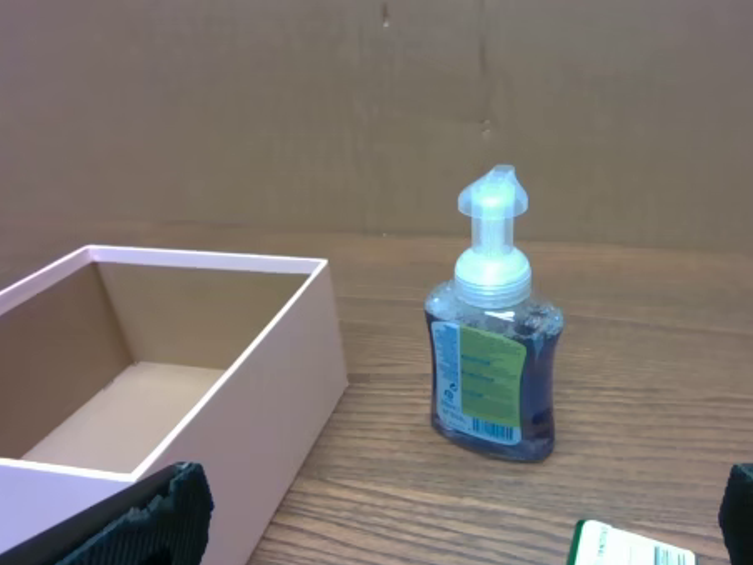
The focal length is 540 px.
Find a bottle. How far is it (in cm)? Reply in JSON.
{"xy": [493, 325], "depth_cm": 29.3}
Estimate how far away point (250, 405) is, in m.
0.265
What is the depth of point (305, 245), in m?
0.632
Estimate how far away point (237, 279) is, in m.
0.375
